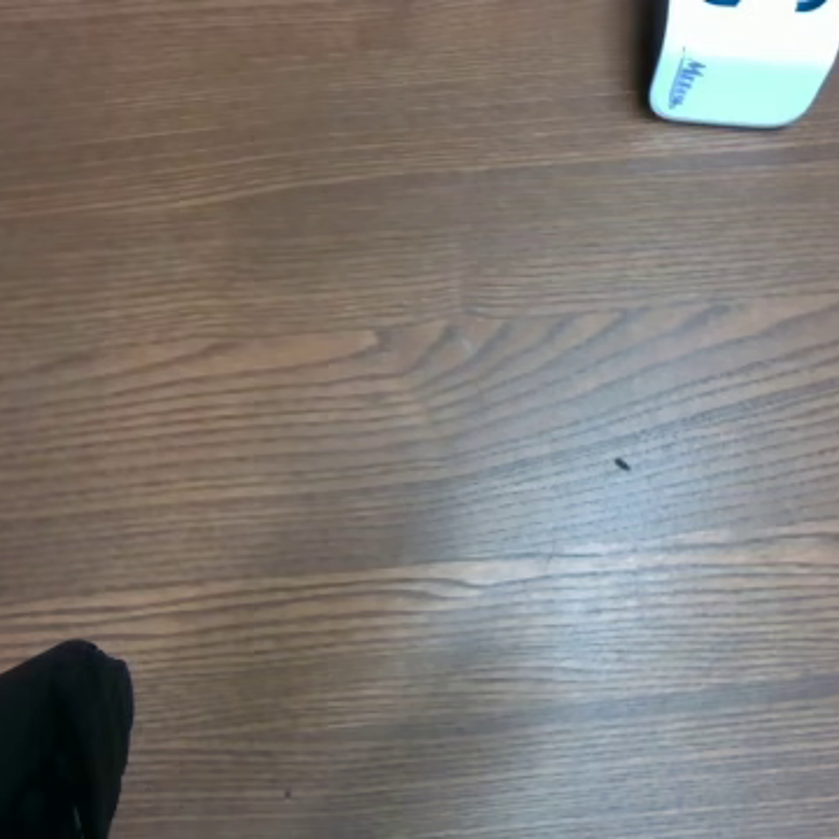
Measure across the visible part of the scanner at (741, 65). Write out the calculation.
Physical span ≈ 9.2 cm
Endpoints: (651, 65), (833, 65)
Apparent span = 833 − 651 = 182 px
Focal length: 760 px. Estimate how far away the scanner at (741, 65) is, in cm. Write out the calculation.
Depth = focal length × physical span / apparent span = 760 × 9.2 / 182 = 38.4 cm
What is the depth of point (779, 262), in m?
0.412
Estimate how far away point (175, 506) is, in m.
0.371
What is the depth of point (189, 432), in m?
0.380
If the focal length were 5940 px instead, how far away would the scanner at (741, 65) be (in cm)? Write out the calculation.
Depth = focal length × physical span / apparent span = 5940 × 9.2 / 182 = 300.3 cm
